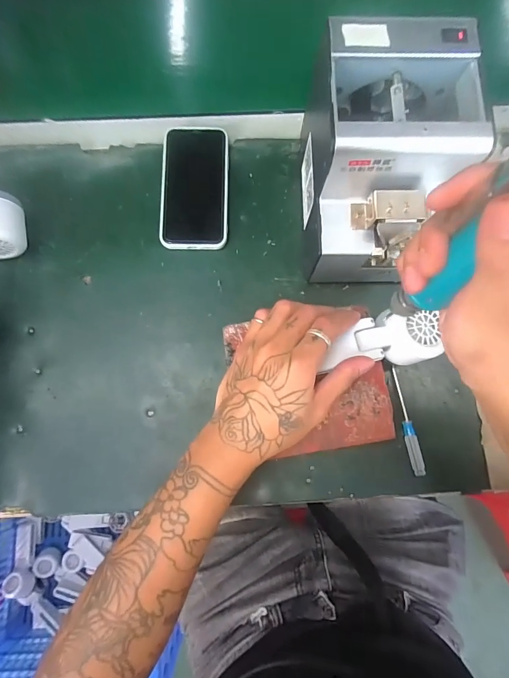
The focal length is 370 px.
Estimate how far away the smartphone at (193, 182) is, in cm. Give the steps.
Edge pixels: (195, 128), (193, 250)
Physical size across the line of sight ≈ 13.8 cm
Size in the image = √((195 − 193)² + (250 − 128)²) = 122 px
Depth = focal length × physical size ÷ size in the image = 370 × 13.8 ÷ 122 = 41.9 cm
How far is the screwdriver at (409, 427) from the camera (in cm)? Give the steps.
Edge pixels: (392, 365), (422, 476)
Physical size across the line of sight ≈ 11.7 cm
Size in the image = √((422 − 392)² + (476 − 365)²) = 115 px
Depth = focal length × physical size ÷ size in the image = 370 × 11.7 ÷ 115 = 37.6 cm
